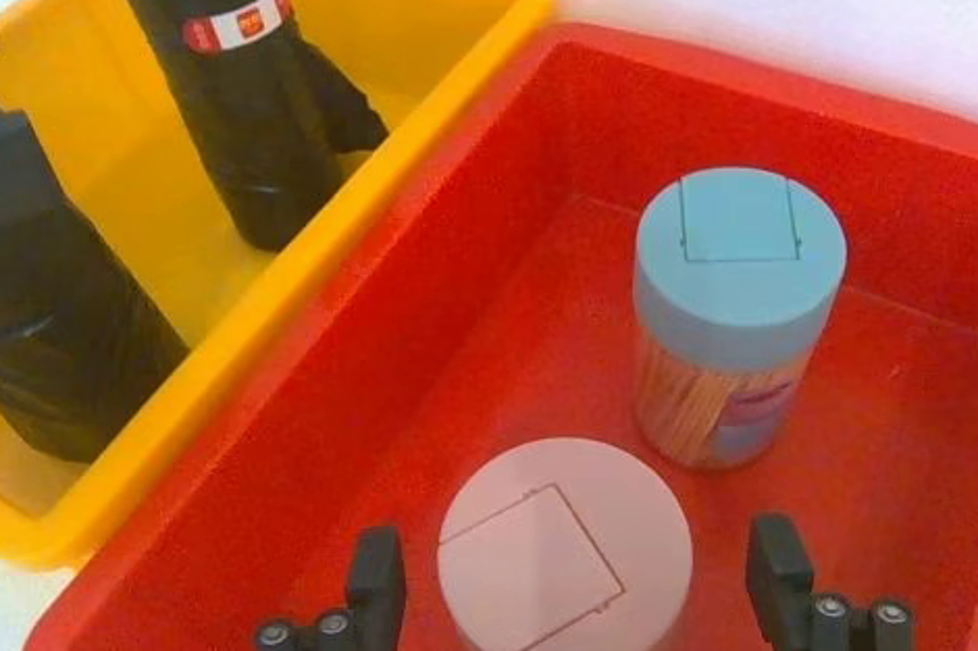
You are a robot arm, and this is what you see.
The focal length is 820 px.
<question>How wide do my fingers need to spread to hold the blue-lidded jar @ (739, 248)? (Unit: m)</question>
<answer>I'd put it at 0.044 m.</answer>
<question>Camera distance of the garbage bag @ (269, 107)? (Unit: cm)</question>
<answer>Around 25.8 cm.</answer>
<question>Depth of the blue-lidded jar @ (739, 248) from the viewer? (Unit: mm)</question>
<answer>It's 193 mm away.</answer>
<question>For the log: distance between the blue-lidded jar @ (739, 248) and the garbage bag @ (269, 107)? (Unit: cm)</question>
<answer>Looks like 15.9 cm.</answer>
